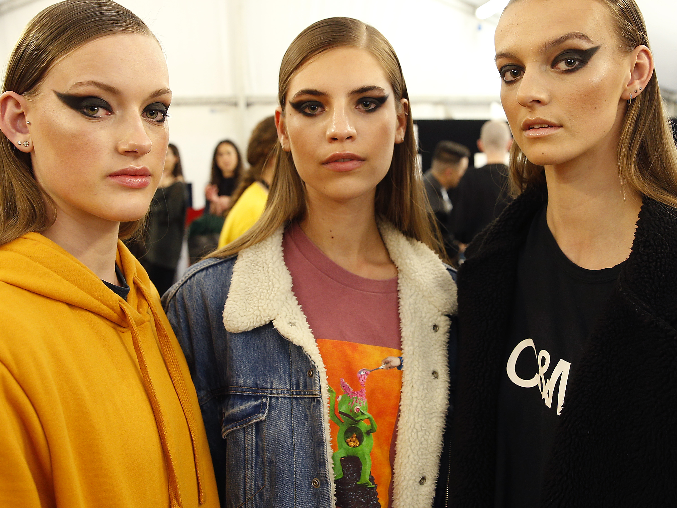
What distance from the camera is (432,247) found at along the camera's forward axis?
5.55 feet

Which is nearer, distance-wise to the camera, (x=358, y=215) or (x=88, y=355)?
(x=88, y=355)

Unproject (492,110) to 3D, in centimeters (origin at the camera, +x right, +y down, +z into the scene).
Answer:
(231, -216, 857)

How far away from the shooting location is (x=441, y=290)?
144 cm

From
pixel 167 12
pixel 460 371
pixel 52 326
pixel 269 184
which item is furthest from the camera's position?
pixel 167 12

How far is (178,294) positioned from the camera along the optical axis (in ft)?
4.48

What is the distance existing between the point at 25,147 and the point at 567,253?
1049 mm

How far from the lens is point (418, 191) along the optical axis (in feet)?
5.45

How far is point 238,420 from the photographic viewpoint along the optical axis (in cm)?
125

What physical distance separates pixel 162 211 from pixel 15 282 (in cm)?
370

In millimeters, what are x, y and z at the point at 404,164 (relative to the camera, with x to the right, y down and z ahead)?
(187, -257, 1635)

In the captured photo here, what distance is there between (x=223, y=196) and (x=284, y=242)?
378 centimetres

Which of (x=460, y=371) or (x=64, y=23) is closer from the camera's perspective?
(x=64, y=23)

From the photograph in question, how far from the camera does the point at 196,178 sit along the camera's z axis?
8129 mm

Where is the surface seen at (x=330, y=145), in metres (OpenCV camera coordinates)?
(-0.02, -0.25, 1.34)

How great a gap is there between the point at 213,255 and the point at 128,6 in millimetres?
7200

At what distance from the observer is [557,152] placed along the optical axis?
43.2 inches

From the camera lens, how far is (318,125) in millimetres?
1365

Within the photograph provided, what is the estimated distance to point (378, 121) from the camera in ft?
4.55

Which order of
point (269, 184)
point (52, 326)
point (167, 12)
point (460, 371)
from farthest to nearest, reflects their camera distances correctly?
1. point (167, 12)
2. point (269, 184)
3. point (460, 371)
4. point (52, 326)

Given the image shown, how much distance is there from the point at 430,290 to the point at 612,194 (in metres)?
0.47

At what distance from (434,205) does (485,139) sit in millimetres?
697

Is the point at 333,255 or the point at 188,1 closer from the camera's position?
the point at 333,255
